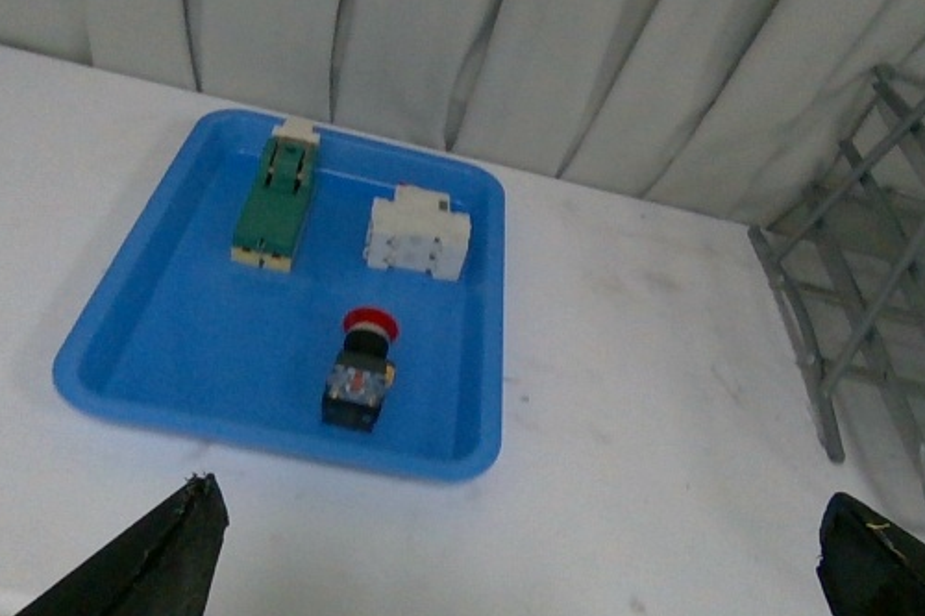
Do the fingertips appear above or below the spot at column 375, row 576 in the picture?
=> above
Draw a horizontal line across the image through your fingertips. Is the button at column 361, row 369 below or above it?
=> above
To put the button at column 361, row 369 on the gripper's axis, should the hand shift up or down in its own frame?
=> down
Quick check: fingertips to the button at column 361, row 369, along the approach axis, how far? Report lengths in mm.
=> 307
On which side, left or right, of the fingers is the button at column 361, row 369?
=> left
